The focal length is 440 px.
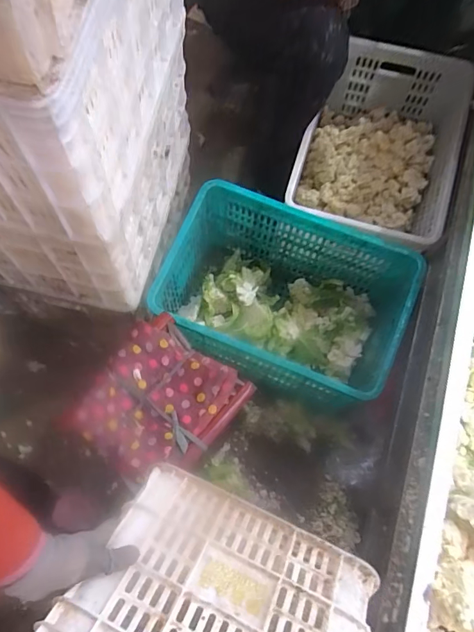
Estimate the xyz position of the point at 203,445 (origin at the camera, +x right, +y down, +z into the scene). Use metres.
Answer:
(-0.065, 0.246, 0.791)

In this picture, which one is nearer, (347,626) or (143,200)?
(347,626)

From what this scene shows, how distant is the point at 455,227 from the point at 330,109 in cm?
59.8

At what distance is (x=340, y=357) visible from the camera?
114.7 cm

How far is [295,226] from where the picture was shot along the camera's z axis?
1.068 meters

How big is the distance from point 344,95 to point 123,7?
90.6 centimetres

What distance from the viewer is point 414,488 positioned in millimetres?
700

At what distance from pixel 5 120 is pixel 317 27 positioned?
67.5 cm

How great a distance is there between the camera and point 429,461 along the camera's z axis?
27.94 inches

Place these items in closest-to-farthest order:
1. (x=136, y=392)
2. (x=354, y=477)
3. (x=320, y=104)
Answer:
(x=136, y=392), (x=354, y=477), (x=320, y=104)

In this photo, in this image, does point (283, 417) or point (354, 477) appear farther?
point (283, 417)

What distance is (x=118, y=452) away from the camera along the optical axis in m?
0.771

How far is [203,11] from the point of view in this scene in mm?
1172

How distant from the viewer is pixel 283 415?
1101 mm

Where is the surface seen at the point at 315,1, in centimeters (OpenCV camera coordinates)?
(14.7, -60.2, 98.4)

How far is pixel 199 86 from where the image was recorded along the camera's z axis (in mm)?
1528

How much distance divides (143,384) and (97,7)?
1.797ft

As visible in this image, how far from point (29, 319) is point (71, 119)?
2.433 feet

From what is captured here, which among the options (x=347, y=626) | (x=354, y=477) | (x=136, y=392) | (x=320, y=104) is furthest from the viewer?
(x=320, y=104)

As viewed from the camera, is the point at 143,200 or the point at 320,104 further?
the point at 320,104

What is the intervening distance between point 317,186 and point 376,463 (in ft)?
2.436

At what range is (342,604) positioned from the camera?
0.484 metres

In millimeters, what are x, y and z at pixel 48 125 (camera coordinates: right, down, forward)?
(-201, -196, 482)
